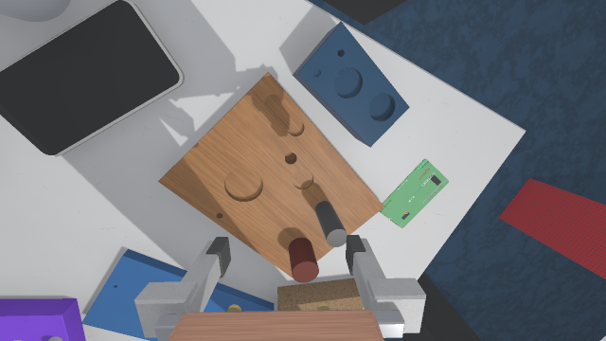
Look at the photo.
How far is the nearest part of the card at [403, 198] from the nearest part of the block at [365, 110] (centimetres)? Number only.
8.6
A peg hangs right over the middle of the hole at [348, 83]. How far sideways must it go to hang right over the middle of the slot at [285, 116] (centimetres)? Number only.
5.9
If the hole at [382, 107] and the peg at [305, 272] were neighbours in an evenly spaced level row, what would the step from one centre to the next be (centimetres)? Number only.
18.0
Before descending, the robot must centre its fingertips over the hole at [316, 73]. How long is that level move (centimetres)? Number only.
10.9
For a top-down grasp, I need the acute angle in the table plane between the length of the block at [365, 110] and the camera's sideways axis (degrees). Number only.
43
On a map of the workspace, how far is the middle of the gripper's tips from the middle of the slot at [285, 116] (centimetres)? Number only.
6.8
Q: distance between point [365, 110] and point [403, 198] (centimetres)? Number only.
14.6
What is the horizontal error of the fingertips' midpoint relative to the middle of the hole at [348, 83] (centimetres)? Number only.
11.3
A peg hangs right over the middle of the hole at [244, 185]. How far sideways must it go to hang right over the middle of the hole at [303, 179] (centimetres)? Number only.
6.2
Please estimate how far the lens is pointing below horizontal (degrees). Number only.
67
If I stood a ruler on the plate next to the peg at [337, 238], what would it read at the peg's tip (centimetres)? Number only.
5.3
